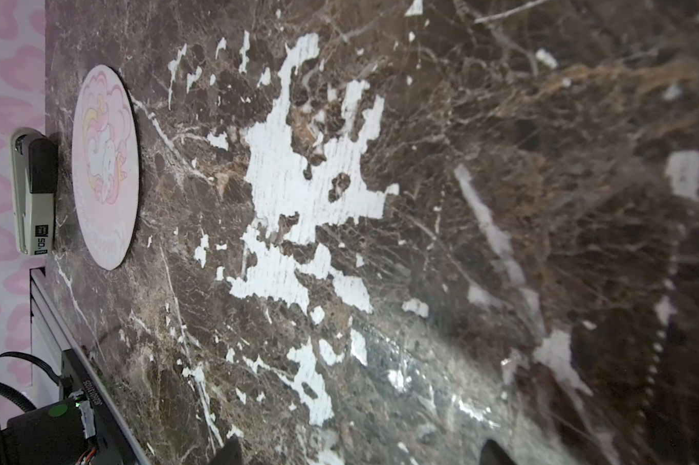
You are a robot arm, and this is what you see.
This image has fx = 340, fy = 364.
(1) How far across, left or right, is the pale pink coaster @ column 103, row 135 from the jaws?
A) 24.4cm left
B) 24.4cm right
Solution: A)
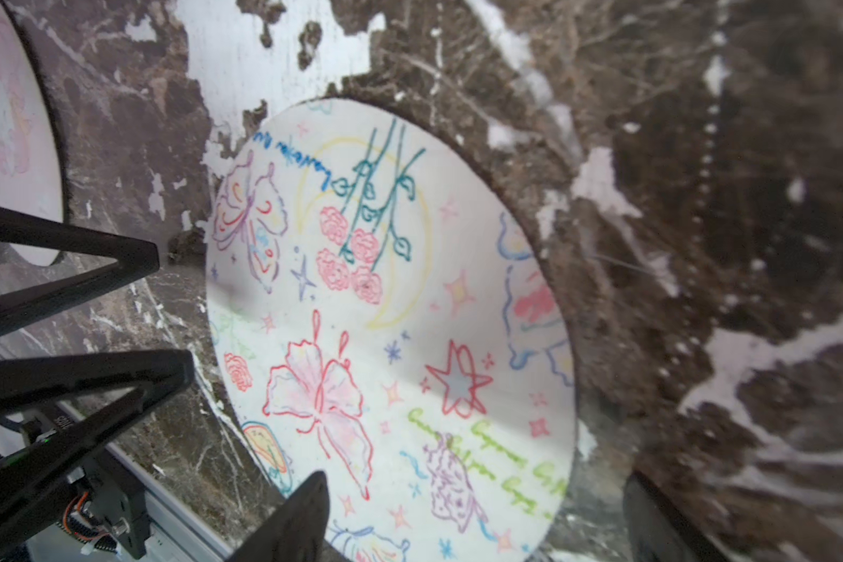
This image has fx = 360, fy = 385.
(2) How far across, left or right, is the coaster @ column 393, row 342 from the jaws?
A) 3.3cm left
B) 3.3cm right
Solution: A)
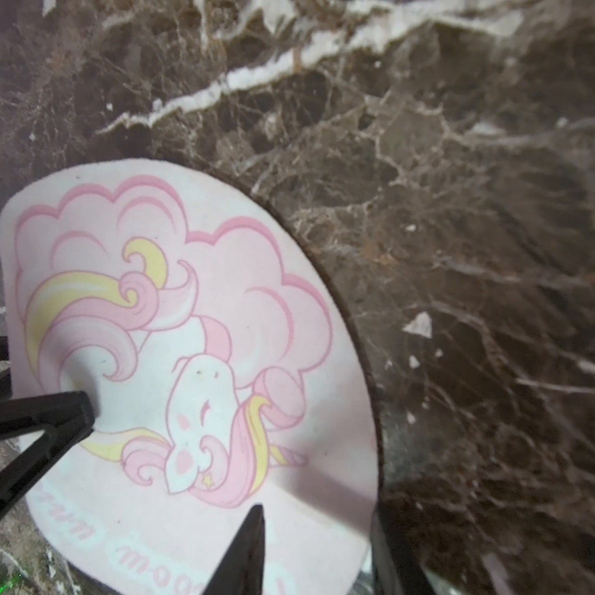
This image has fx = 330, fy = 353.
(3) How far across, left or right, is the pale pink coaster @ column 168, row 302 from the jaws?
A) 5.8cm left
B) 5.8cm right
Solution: A)
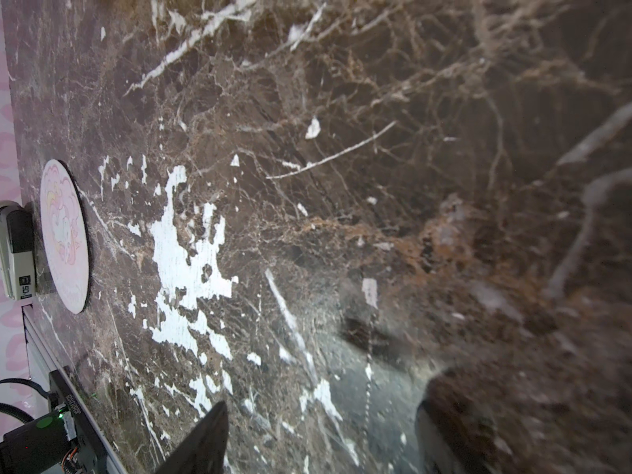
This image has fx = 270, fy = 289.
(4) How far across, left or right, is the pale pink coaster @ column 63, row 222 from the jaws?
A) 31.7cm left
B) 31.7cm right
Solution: A)
